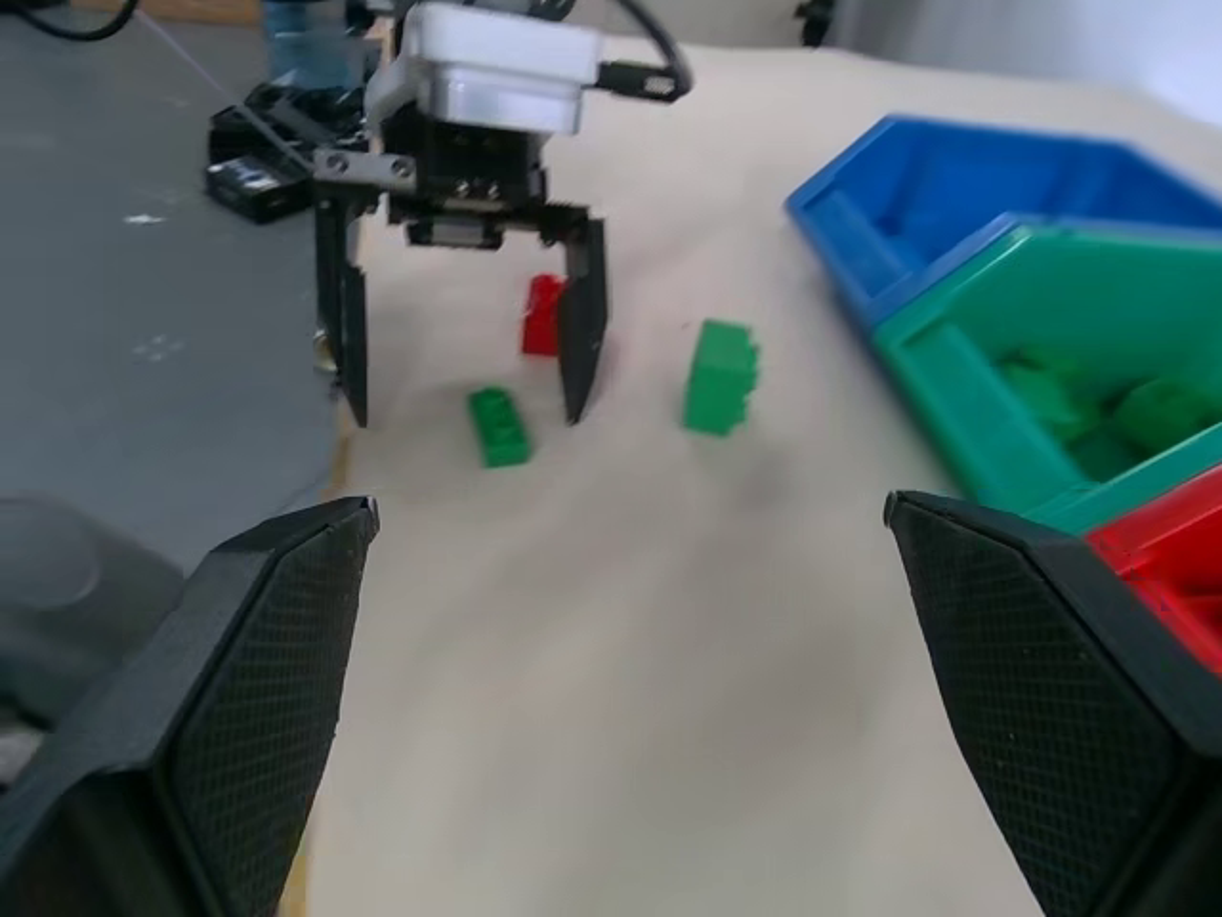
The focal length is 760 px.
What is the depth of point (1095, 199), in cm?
39.0
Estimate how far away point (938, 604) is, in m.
0.089
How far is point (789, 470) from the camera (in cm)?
27.7
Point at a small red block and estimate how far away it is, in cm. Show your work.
Pixel: (547, 316)
Endpoints: (538, 354), (545, 274)
Size in pixels = sqrt((545 - 538)^2 + (354 - 274)^2) = 80 px
True size: about 3.3 cm
Distance from the camera = focal length * true size / size in pixels = 760 * 3.3 / 80 = 31.4 cm
